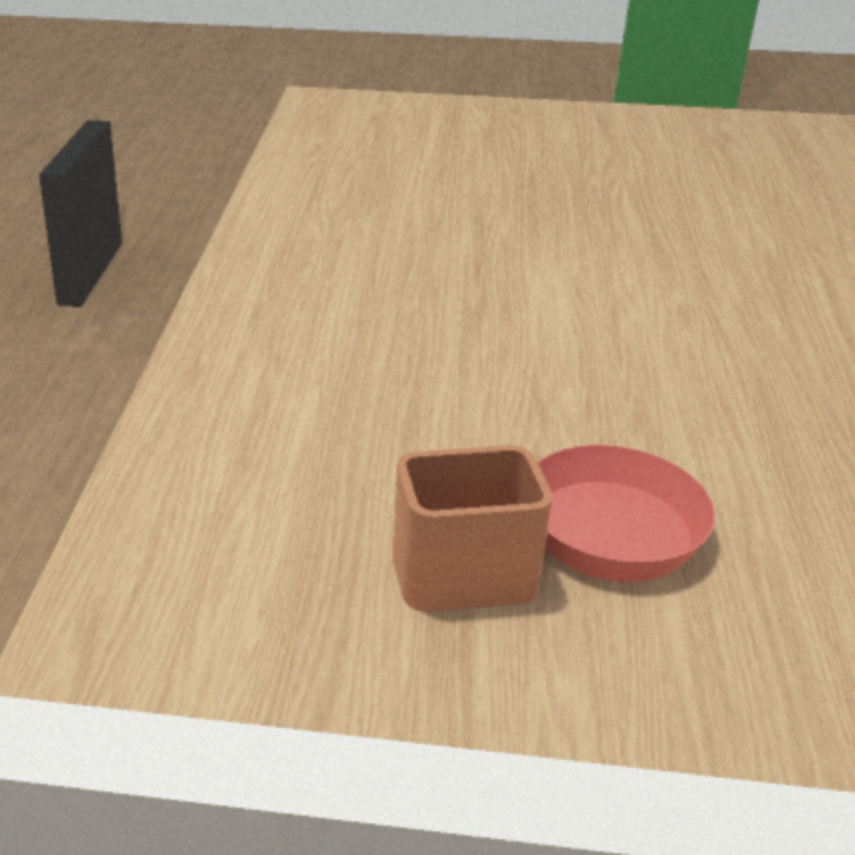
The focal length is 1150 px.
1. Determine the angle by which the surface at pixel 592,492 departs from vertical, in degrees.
89
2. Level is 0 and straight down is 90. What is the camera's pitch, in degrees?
34
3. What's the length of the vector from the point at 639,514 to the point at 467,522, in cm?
20.7
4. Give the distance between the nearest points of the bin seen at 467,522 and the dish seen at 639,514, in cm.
0.5
